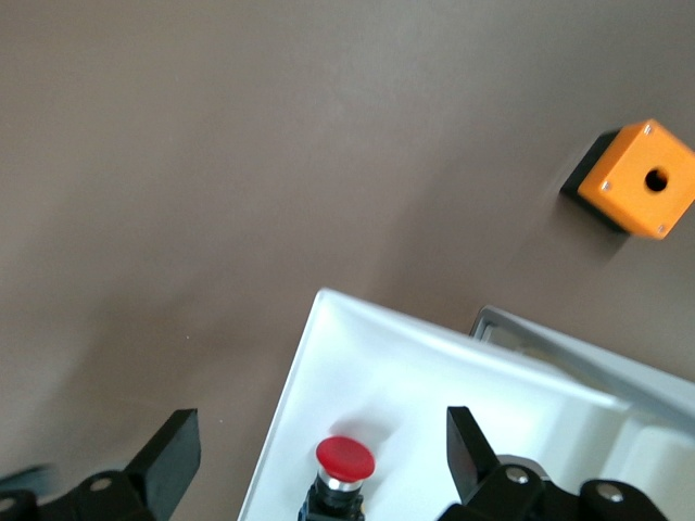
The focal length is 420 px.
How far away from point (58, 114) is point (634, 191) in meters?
0.526

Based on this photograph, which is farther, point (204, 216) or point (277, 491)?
point (204, 216)

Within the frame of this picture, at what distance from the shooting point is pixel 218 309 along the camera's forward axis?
422 millimetres

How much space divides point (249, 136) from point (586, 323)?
0.395m

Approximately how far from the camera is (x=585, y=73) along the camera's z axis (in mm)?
405

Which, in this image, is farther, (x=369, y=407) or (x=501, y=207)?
(x=501, y=207)

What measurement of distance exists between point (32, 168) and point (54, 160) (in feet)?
0.077

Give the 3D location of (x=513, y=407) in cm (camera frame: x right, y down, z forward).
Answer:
(11.2, 10.0, 28.8)

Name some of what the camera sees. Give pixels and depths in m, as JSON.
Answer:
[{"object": "button", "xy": [344, 466], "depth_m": 0.256}]

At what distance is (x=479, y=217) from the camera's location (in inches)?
16.54

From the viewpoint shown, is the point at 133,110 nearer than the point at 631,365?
Yes

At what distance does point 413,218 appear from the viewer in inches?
16.45

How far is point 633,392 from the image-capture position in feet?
0.743

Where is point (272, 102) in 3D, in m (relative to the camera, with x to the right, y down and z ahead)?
(-0.074, -0.151, 0.397)

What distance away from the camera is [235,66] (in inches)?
15.38

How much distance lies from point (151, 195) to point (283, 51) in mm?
186

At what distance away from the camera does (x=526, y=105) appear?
40.7cm

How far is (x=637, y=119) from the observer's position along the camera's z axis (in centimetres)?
41.4
